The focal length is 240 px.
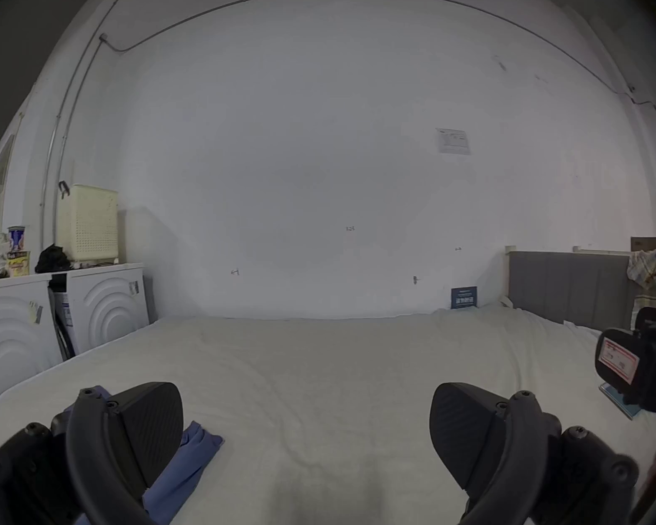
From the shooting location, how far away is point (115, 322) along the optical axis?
875 millimetres

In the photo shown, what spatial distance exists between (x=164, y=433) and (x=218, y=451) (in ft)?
1.291

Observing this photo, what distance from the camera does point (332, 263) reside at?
1248 millimetres

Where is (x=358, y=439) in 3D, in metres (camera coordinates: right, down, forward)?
(0.065, 0.326, 0.362)

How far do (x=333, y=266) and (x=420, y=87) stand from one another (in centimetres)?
127.1

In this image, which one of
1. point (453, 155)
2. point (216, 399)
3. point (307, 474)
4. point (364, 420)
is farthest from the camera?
point (453, 155)

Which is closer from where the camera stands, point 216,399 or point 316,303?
point 216,399

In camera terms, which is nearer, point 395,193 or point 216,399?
point 216,399

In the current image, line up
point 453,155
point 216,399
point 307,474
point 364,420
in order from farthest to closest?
1. point 453,155
2. point 216,399
3. point 364,420
4. point 307,474

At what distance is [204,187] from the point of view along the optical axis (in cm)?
125.2

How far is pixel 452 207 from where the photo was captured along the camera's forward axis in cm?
122.8

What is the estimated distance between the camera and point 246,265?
1263mm

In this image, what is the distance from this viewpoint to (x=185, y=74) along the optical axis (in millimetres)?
1202

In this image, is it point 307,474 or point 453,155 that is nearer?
point 307,474

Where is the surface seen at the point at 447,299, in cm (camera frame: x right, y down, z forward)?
(68.1, 20.4, 124.2)

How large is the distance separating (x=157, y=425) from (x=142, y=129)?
2061mm

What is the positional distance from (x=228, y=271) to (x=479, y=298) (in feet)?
4.847

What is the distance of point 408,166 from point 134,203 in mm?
1803

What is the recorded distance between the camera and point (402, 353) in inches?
28.52

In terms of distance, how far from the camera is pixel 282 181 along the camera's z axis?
124.1 centimetres

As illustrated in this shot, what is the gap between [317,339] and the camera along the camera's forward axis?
0.883 meters

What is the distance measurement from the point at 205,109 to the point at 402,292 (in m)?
1.669

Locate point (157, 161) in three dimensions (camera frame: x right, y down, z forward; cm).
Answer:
(-113.5, -70.5, 124.9)
